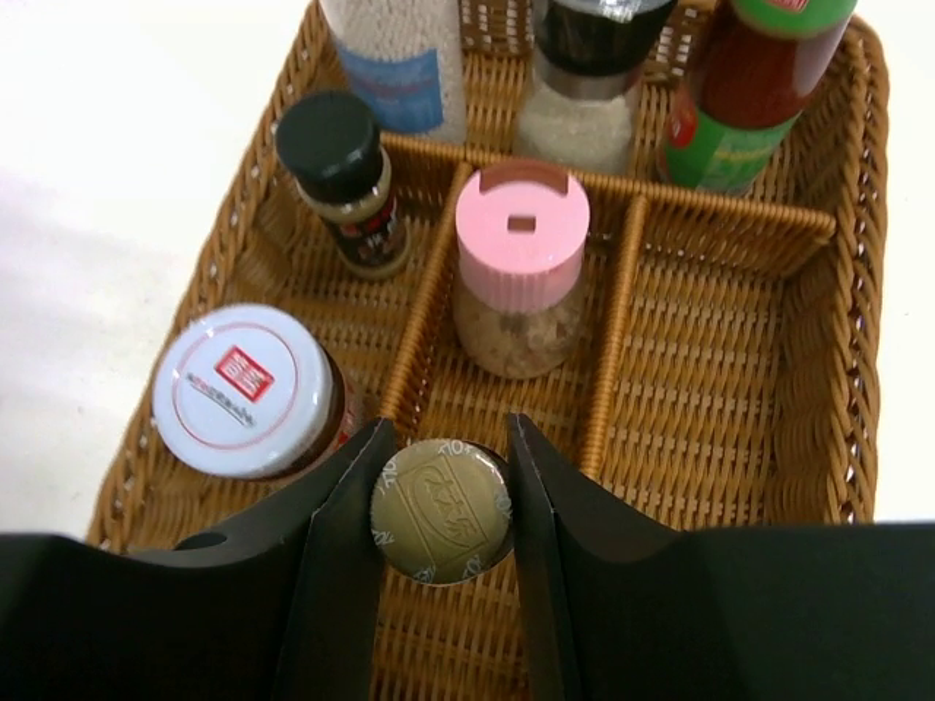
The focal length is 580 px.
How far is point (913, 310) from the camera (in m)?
0.299
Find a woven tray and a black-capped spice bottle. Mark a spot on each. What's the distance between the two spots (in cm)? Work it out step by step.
Woven tray: at (716, 397), depth: about 28.1 cm
Black-capped spice bottle: at (336, 159), depth: about 21.3 cm
Gap in the image plane: about 19.5 cm
Depth gap = 28.1 - 21.3 = 6.8 cm
Straight-line distance = sqrt(gap in the image plane^2 + depth gap^2) = sqrt(19.5^2 + 6.8^2) = 20.7 cm
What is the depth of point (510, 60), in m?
0.350
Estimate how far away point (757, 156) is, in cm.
25.4
